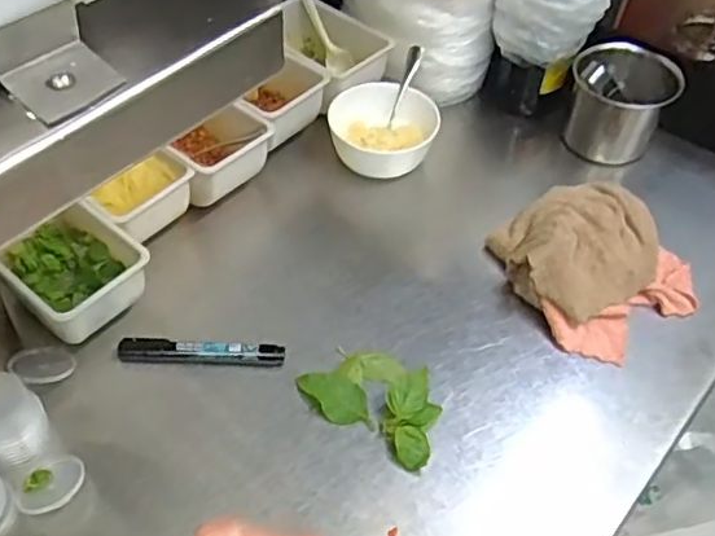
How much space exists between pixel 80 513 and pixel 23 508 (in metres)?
0.040

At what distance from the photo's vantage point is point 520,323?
0.640m

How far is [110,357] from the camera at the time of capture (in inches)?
23.43

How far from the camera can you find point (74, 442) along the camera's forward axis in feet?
1.818

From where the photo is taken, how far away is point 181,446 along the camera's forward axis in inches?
21.59

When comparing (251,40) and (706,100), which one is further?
(706,100)

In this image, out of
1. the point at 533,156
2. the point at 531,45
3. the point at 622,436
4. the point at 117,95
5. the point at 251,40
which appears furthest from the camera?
the point at 533,156

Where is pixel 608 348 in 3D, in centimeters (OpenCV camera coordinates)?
(20.4, 6.7, 62.6)

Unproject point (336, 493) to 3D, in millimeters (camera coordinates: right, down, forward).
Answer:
(-16, 163, 531)

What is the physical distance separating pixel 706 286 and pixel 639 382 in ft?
0.409

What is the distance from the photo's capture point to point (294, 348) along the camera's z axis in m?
0.605

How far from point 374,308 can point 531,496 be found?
196 millimetres

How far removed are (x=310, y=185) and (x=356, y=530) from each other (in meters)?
0.380

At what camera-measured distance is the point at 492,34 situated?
2.603 feet

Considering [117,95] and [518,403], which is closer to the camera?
[117,95]

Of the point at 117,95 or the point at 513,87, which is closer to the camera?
the point at 117,95

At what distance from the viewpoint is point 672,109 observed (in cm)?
83.2

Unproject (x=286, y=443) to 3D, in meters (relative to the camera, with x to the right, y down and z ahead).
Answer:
(-0.053, 0.132, 0.553)

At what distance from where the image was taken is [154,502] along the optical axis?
517 millimetres

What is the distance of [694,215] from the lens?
752 millimetres

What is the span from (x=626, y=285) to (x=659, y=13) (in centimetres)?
31.4

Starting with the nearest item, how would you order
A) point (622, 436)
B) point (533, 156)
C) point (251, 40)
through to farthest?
point (251, 40)
point (622, 436)
point (533, 156)

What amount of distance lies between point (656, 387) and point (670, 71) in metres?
0.333
